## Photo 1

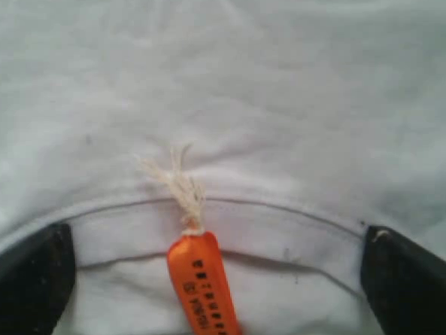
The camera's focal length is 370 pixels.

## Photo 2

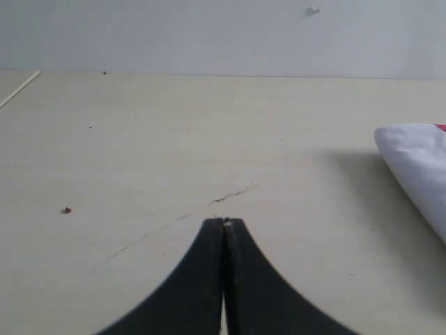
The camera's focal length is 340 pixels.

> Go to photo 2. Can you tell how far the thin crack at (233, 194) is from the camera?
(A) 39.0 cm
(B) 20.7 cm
A
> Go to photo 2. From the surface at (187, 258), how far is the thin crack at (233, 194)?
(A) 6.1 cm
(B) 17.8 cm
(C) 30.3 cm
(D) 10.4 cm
C
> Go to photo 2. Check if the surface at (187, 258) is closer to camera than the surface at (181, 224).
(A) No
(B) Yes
B
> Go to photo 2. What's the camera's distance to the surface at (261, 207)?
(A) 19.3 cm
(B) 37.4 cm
B
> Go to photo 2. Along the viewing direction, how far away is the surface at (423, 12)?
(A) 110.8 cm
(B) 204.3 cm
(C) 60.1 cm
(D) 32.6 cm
C
